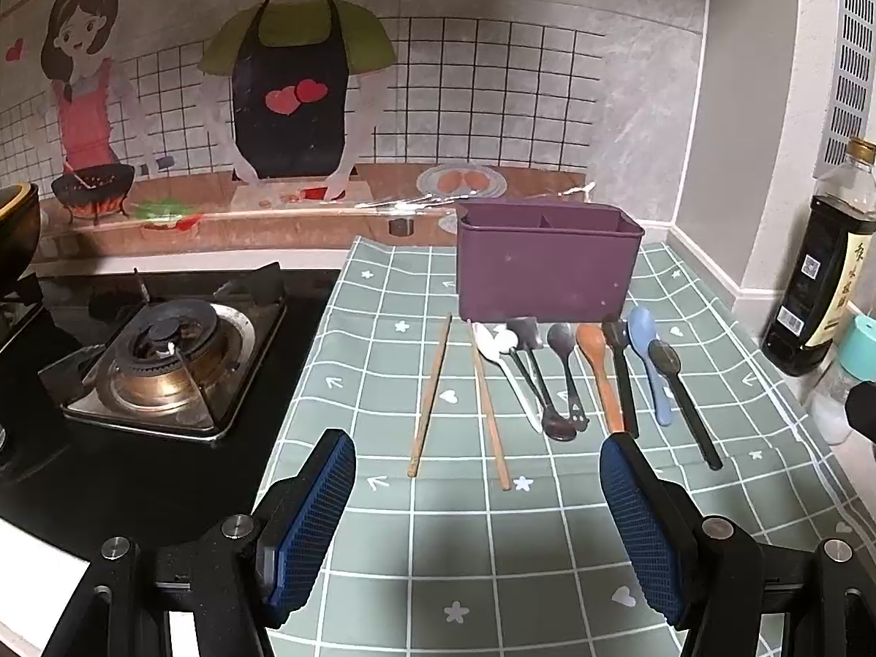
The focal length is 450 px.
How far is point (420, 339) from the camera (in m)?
0.433
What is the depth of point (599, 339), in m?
0.439
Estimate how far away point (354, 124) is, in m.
0.522
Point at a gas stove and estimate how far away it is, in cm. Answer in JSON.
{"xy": [98, 407], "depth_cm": 29.3}
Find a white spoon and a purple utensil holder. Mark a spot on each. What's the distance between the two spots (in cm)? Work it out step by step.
White spoon: pixel (488, 344), depth: about 43.0 cm
Purple utensil holder: pixel (548, 259), depth: about 43.2 cm
Gap across the image: about 10.2 cm
Depth gap = 43.2 - 43.0 = 0.2 cm
Straight-line distance = sqrt(gap across the image^2 + depth gap^2) = sqrt(10.2^2 + 0.2^2) = 10.2 cm
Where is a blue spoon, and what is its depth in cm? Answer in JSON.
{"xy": [642, 328], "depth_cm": 44.7}
